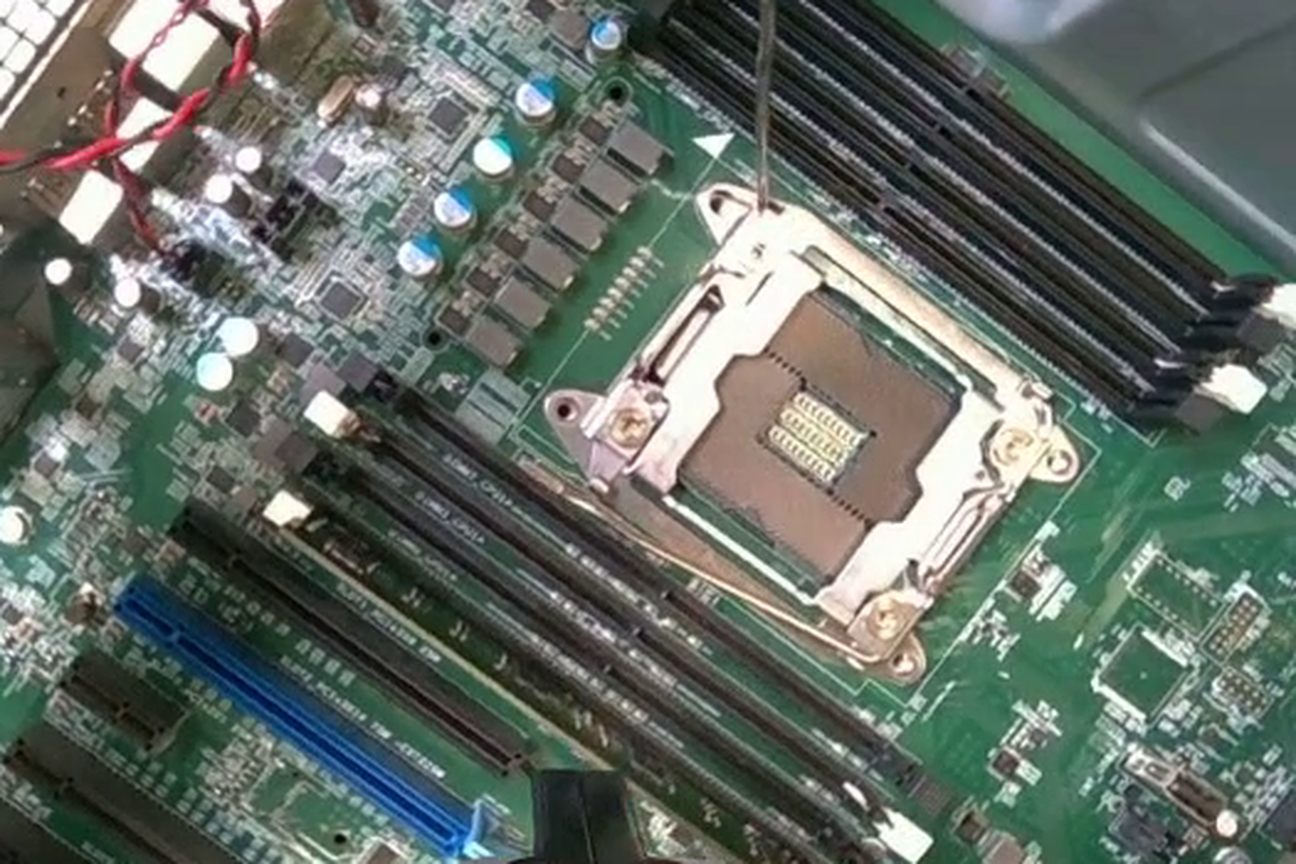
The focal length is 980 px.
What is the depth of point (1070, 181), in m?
0.209
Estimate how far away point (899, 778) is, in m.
0.206
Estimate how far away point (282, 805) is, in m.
0.219
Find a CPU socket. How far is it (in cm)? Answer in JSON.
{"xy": [820, 423], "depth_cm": 21.6}
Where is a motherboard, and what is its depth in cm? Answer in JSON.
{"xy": [534, 299], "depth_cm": 20.9}
